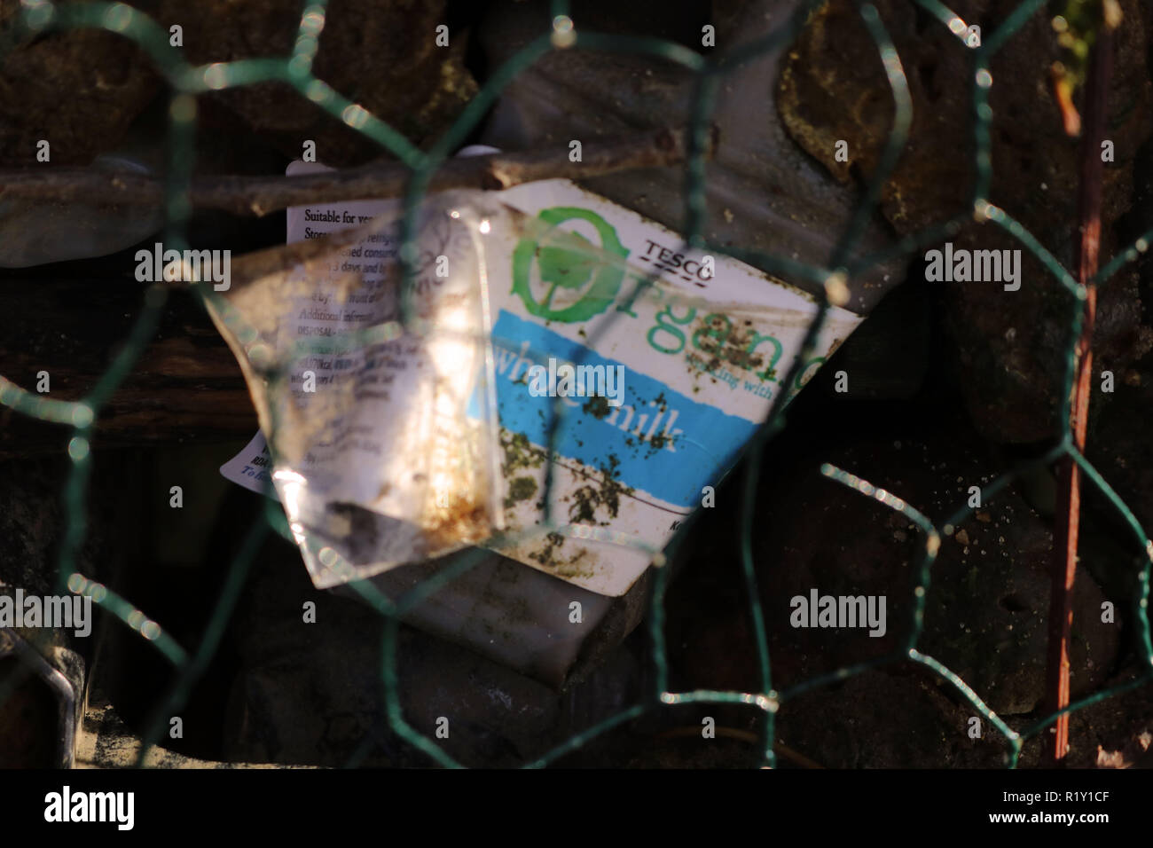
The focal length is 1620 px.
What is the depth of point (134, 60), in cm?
40.1
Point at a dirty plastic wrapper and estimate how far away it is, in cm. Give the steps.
Location: (513, 382)
Endpoints: (223, 470), (854, 326)
Span in the image = sqrt((854 - 223)^2 + (470 - 326)^2) = 647 px
Actual span ≈ 16.0 cm
Depth = focal length * actual span / span in the image = 1620 * 16.0 / 647 = 40.1 cm
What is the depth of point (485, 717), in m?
0.453
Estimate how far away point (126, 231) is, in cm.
42.2
